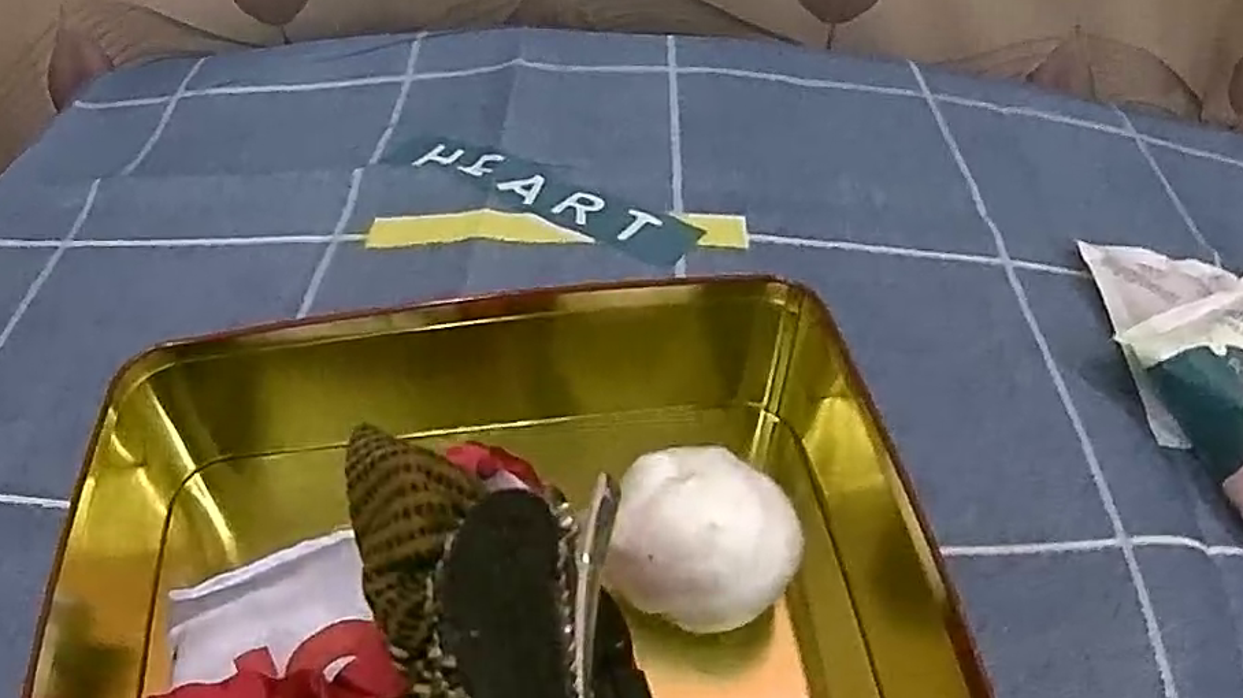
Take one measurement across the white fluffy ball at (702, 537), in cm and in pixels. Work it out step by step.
True size ≈ 3.9 cm
Endpoints: (665, 622), (738, 458)
Apparent size = √((738 − 665)² + (622 − 458)²) = 180 px
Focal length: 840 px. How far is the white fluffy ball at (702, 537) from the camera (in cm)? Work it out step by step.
Depth = focal length × true size ÷ apparent size = 840 × 3.9 ÷ 180 = 18.2 cm
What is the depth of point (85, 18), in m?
0.385
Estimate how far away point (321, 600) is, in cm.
18.1
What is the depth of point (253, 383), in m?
0.206
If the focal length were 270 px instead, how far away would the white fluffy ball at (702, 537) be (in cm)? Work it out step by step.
Depth = focal length × true size ÷ apparent size = 270 × 3.9 ÷ 180 = 5.8 cm
